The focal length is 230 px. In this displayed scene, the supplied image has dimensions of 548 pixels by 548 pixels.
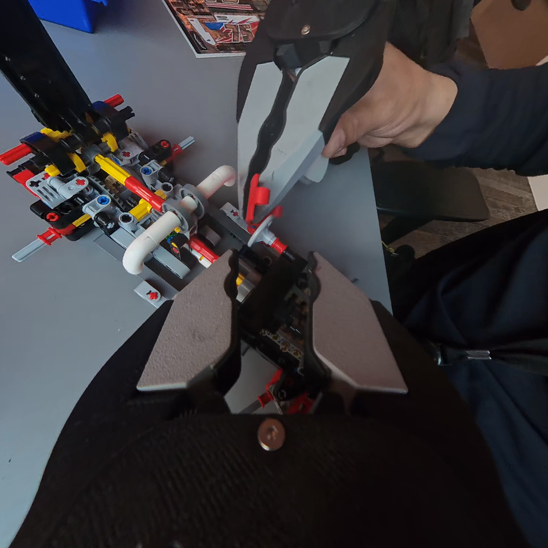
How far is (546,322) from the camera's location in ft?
0.58

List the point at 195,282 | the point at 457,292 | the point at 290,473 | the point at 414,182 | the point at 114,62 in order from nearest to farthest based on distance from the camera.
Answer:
1. the point at 290,473
2. the point at 195,282
3. the point at 114,62
4. the point at 457,292
5. the point at 414,182

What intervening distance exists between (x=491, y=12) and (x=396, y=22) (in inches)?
131.22

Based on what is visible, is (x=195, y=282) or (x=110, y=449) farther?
(x=195, y=282)

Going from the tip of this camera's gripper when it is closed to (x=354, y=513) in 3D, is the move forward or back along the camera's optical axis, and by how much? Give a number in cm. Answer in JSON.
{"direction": "back", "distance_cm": 11.2}

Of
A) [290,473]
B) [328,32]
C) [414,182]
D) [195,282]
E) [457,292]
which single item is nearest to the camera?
[290,473]

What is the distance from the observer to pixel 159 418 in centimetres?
5.6

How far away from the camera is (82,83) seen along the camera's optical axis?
0.593ft

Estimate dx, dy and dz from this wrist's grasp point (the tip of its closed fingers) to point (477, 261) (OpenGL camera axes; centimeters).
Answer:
(21.8, -0.1, -9.4)

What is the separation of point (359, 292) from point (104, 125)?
0.16m

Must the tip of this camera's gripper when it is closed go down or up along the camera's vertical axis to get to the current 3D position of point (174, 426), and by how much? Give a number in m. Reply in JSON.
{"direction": "down", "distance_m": 0.049}

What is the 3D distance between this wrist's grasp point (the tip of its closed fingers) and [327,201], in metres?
0.11

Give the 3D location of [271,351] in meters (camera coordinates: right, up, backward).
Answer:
(-0.001, -0.044, -0.131)

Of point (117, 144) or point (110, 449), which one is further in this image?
point (117, 144)

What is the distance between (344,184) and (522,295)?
18.1 cm

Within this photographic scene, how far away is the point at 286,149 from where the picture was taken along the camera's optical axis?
136mm

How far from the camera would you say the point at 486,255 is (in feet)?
0.80

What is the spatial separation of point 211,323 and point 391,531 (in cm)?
6.6

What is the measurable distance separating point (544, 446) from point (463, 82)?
0.29 metres

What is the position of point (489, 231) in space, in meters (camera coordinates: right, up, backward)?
(0.313, 0.061, -0.335)

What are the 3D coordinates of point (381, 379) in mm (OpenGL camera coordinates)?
(30, -30, -64)

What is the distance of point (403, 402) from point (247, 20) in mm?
390

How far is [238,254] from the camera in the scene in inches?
5.27

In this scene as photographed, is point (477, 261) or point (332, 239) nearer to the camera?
point (332, 239)

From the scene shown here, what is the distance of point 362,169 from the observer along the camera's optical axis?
0.25 meters

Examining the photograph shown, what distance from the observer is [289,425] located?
0.05m

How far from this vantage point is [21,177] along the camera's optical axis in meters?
0.12
